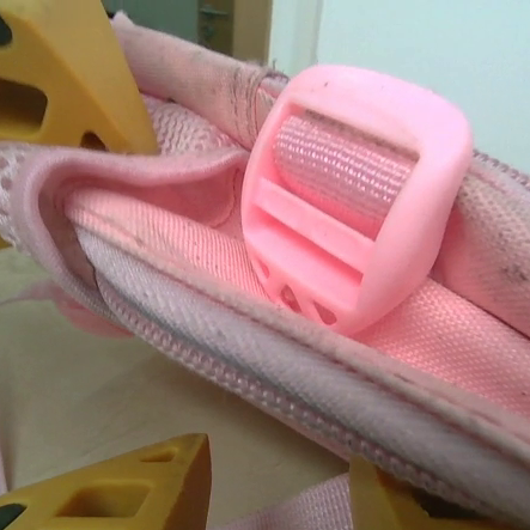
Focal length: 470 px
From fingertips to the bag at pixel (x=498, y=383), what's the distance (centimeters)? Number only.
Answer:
4.5
